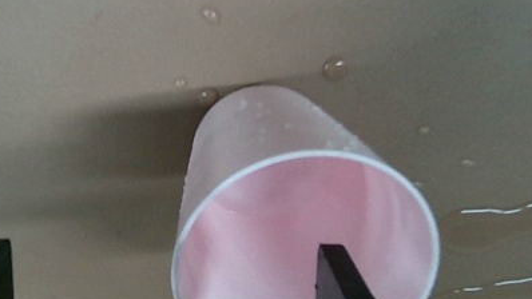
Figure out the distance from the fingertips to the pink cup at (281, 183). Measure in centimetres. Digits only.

7.8

